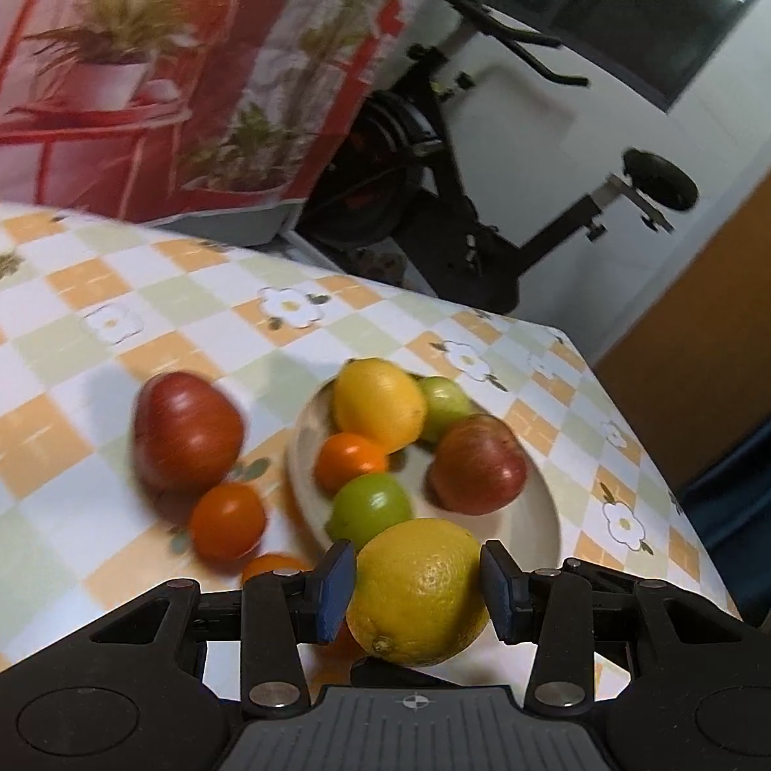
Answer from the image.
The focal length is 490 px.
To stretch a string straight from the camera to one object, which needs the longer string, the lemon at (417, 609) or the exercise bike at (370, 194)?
the exercise bike
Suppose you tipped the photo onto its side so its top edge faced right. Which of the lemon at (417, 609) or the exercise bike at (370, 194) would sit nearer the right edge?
the exercise bike
